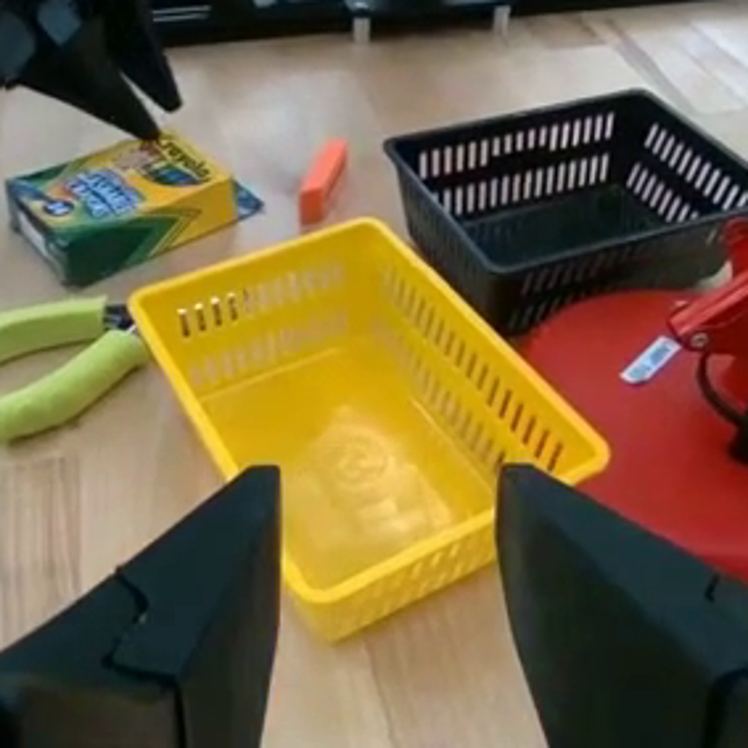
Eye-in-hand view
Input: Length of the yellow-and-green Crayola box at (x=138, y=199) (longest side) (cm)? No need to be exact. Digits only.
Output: 11
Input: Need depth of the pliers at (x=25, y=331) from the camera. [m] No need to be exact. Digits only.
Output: 0.38
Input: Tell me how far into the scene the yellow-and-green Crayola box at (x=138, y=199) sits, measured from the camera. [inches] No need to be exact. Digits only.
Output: 17
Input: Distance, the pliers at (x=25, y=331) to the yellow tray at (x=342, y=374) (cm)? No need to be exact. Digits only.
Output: 14
